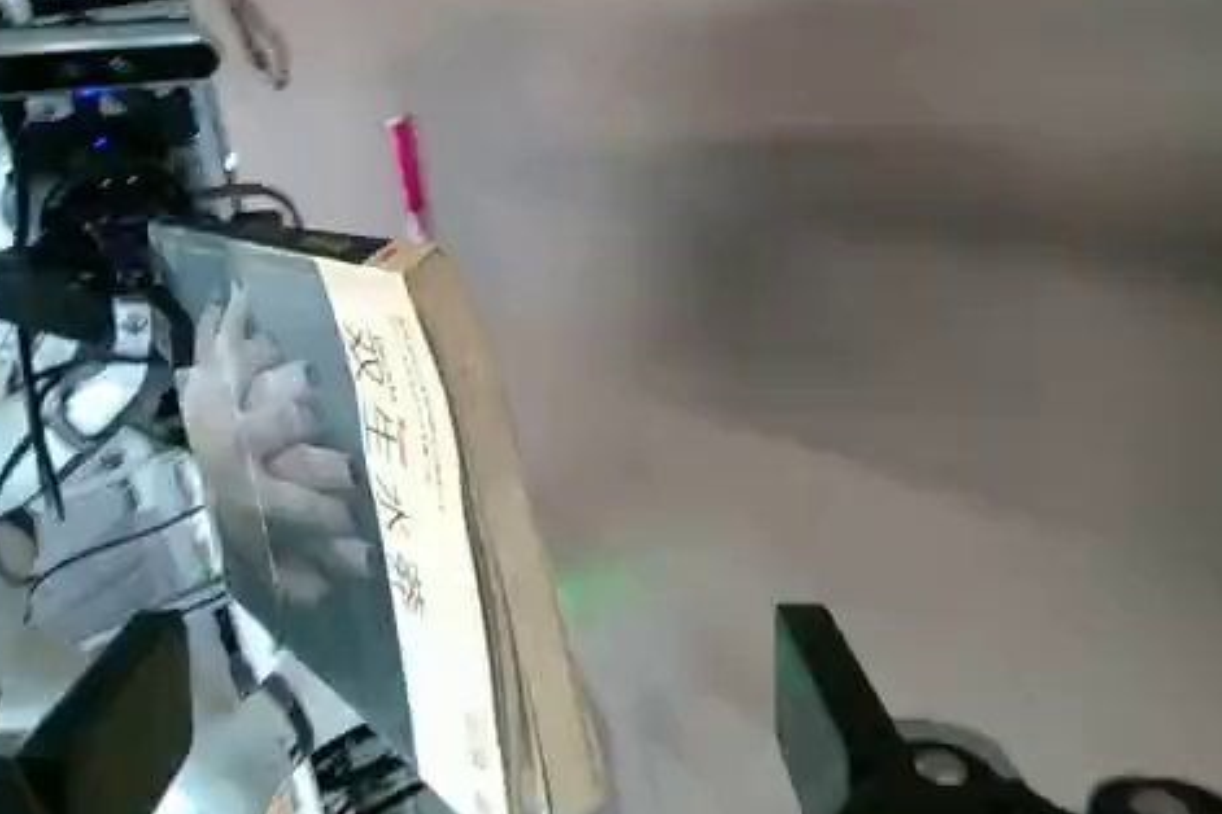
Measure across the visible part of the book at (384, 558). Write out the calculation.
Real size: about 18.0 cm
Edges: (297, 232), (452, 811)
Apparent size = sqrt((452 - 297)^2 + (811 - 232)^2) = 599 px
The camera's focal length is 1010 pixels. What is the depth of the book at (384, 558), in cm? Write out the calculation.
Distance = focal length * real size / apparent size = 1010 * 18.0 / 599 = 30.4 cm
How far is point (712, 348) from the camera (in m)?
0.658
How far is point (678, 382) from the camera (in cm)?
70.0
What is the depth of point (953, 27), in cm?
44.8
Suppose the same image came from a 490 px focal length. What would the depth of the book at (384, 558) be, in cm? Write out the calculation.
Distance = focal length * real size / apparent size = 490 * 18.0 / 599 = 14.7 cm
